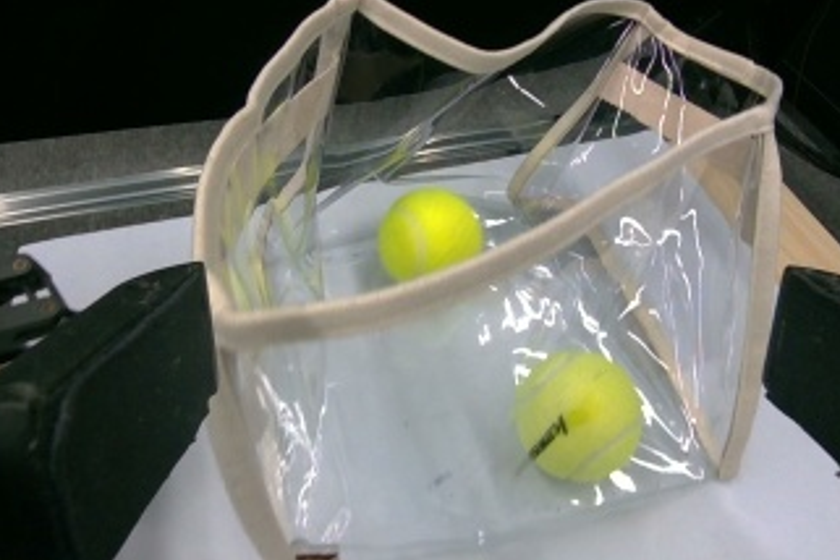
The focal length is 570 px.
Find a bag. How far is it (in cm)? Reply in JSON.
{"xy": [595, 132], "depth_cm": 38.3}
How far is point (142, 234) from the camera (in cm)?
39.1
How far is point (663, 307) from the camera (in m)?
0.381
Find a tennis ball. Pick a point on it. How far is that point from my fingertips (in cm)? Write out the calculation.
Where the fingertips would meet: pixel (486, 281), depth: about 11.2 cm
Tennis ball: pixel (579, 404), depth: about 27.8 cm
Ahead = object depth - fingertip depth = 27.8 - 11.2 = 16.6 cm
Right of the fingertips: about 5.9 cm
Down from the fingertips: about 7.0 cm
Straight-line distance = sqrt(ahead^2 + right^2 + down^2) = sqrt(16.6^2 + 5.9^2 + 7.0^2) = 19.0 cm
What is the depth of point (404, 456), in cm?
31.7
